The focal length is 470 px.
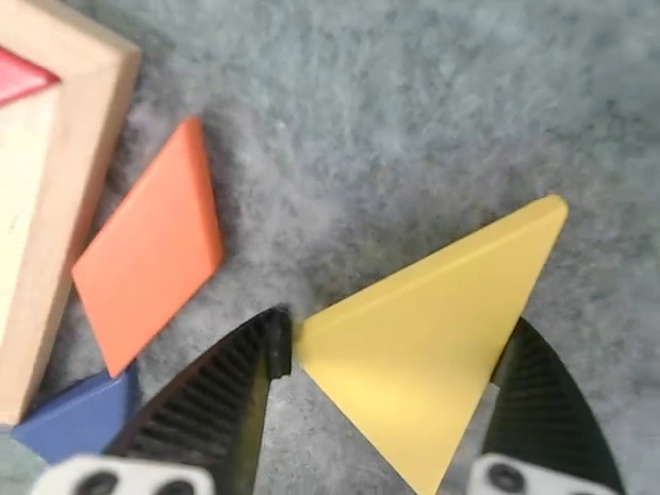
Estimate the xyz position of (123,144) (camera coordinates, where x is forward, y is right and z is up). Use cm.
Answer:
(10.4, -4.4, 2.2)

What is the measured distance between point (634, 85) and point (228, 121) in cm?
8.1

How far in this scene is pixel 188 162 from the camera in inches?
3.78

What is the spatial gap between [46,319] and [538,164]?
0.123 metres

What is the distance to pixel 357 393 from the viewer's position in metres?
0.120

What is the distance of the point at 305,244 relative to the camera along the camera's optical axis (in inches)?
4.47

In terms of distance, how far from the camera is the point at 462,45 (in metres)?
0.090

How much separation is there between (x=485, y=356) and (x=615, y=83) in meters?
0.064

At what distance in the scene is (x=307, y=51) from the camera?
0.092 metres

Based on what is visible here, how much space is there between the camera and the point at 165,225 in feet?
0.338

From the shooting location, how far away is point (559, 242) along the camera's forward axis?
0.109 meters

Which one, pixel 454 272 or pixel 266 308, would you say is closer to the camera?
pixel 454 272

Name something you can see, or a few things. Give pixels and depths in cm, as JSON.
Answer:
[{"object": "orange parallelogram", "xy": [150, 253], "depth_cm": 10.7}, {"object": "yellow triangle", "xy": [423, 352], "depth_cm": 11.1}, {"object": "tray", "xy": [62, 186], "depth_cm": 10.1}]

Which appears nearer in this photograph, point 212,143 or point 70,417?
point 212,143

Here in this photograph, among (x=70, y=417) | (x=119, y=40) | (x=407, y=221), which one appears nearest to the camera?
(x=119, y=40)

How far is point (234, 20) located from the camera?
90 millimetres

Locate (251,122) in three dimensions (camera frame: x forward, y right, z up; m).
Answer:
(0.099, -0.016, 0.025)
